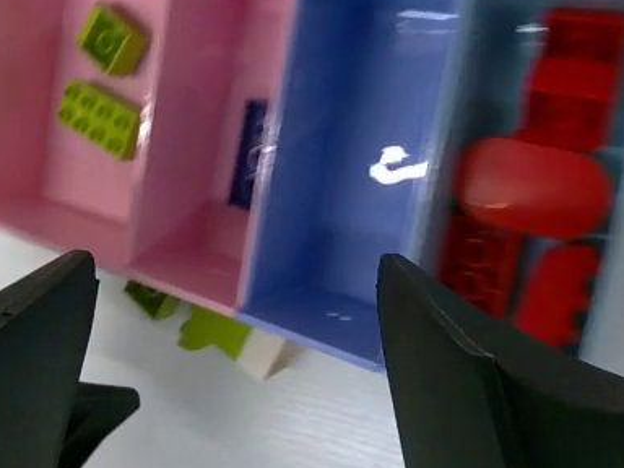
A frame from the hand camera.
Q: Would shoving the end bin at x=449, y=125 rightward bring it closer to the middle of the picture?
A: No
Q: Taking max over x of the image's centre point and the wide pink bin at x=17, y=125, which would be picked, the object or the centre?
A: The centre
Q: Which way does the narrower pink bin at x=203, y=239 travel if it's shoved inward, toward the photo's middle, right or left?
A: Right
